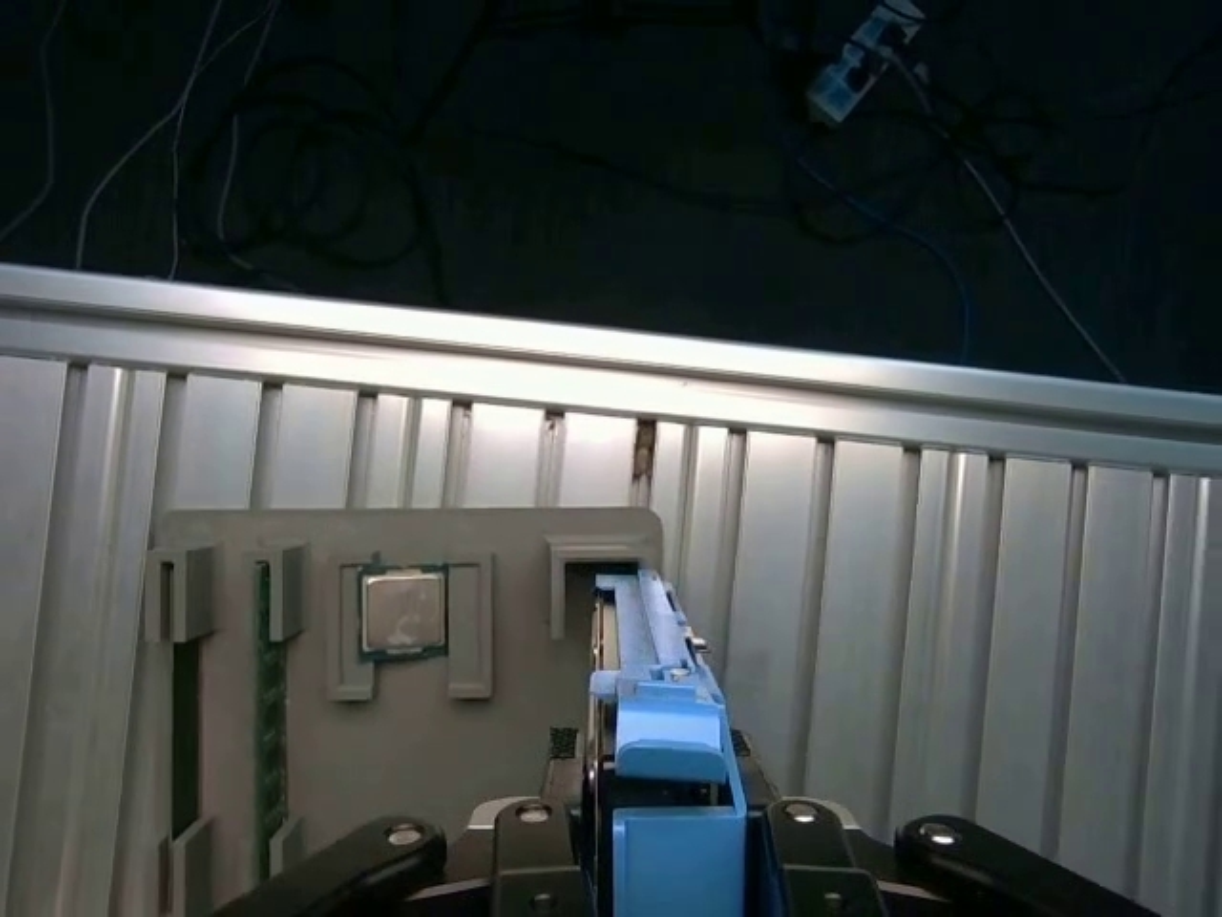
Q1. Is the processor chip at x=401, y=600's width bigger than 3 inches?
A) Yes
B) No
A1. B

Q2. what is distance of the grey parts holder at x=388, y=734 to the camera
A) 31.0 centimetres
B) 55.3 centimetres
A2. A

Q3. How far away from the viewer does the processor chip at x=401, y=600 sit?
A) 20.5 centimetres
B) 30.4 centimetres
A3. B

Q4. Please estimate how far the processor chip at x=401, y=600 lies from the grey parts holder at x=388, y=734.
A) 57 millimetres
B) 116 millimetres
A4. A

